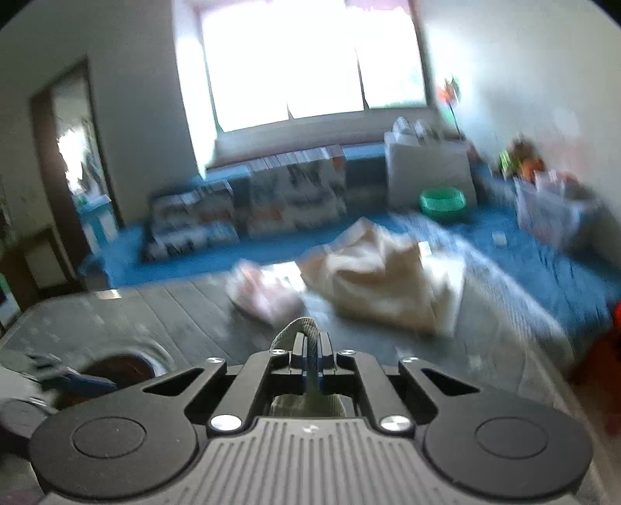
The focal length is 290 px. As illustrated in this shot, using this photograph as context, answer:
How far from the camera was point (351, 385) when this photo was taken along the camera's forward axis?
0.091 metres

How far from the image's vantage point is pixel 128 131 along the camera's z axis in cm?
168.1

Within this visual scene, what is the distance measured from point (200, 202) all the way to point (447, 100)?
6.211 feet

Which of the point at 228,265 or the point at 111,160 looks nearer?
the point at 228,265

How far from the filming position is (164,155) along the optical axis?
1.808 meters

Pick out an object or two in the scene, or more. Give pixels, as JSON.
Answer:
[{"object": "fabric", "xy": [300, 330]}]

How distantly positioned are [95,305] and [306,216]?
1.344 meters

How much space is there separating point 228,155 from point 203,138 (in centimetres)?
31.7

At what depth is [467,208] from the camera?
1553 mm

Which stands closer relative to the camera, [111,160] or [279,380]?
[279,380]

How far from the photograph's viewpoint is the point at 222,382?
0.082m

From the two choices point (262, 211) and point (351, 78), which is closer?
point (262, 211)

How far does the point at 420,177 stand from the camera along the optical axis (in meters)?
1.669

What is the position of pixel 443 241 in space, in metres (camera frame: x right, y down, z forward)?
(0.621, -0.131, 1.239)

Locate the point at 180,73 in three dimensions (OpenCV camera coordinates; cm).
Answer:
(-91.9, -139.8, 156.7)

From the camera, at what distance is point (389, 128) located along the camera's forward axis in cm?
233.2

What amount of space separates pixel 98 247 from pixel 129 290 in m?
2.962

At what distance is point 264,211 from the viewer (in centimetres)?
178.3
